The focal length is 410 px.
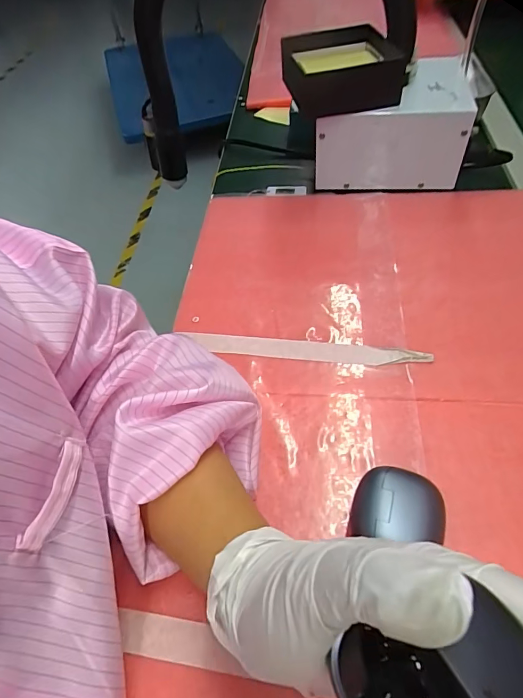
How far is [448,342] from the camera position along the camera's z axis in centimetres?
33.4

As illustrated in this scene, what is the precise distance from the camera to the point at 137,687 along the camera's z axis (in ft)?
0.707

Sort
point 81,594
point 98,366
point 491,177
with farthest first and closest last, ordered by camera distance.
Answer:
point 491,177 > point 98,366 > point 81,594

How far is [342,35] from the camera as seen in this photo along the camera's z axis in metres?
0.436

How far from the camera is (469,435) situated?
0.929 feet

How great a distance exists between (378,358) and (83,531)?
0.777 feet

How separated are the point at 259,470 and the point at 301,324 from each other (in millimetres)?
135

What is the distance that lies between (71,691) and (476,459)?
25.2 centimetres

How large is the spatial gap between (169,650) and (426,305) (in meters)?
0.312

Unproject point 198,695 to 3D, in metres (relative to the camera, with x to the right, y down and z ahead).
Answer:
(-0.032, 0.178, 0.212)

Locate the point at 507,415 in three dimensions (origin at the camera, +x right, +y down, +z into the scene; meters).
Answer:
(0.173, 0.047, 0.290)

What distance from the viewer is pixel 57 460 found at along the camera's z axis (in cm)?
17.4

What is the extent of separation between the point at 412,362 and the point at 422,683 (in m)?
0.232

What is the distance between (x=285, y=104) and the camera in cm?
62.6

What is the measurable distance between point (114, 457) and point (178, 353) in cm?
7.3

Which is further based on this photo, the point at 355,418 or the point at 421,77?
the point at 421,77

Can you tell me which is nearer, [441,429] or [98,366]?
[98,366]

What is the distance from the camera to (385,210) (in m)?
0.447

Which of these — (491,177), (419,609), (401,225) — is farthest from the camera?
(491,177)

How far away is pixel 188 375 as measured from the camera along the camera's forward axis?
24.3 cm

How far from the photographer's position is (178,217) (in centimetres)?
197.5

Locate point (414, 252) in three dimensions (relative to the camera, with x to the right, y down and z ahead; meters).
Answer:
(0.150, -0.095, 0.406)
